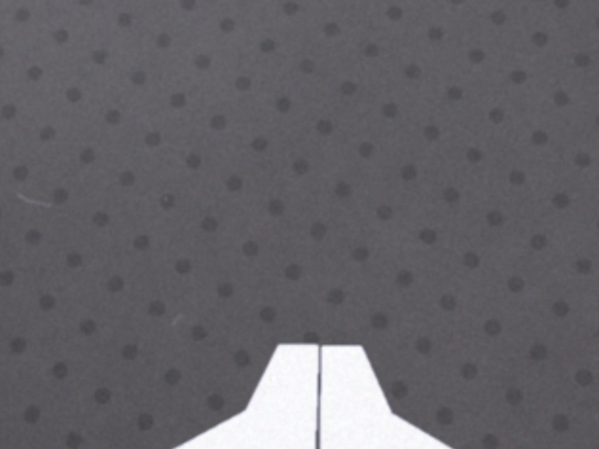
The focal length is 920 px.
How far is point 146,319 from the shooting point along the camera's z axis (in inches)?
12.63

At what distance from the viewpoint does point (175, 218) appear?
0.330 m

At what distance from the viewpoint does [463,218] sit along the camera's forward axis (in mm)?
324

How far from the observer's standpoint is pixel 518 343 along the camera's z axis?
312 millimetres

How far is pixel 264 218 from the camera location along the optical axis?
0.328m

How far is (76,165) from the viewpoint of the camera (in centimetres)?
33.7

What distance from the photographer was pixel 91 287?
0.325 metres

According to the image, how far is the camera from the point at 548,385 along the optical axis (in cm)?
30.8

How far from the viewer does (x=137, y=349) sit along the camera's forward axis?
0.318 m

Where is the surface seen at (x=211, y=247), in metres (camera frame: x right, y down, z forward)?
(-0.031, 0.008, 0.326)
